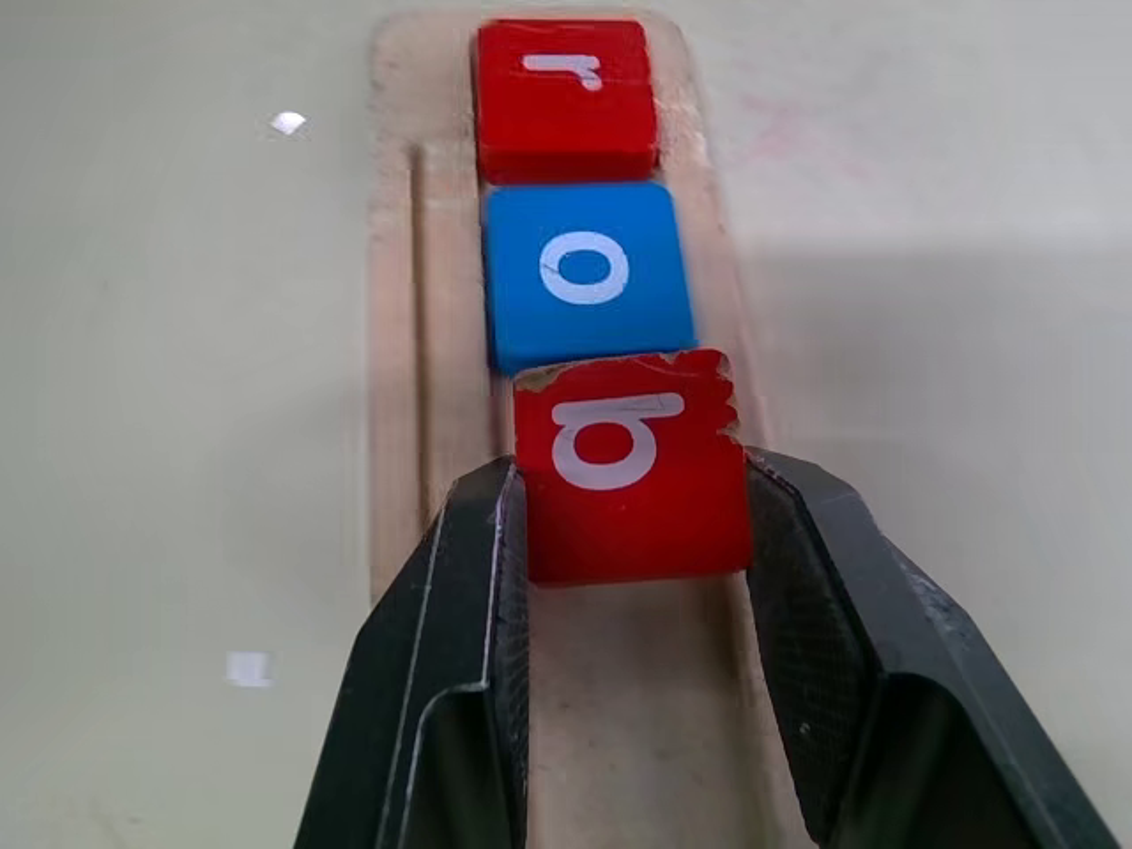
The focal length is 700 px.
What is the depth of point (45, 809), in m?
0.09
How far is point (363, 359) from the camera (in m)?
0.11
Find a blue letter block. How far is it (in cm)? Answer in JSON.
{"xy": [588, 283], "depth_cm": 10.8}
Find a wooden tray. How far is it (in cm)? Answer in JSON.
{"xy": [655, 734], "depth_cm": 9.5}
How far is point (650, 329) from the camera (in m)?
0.10
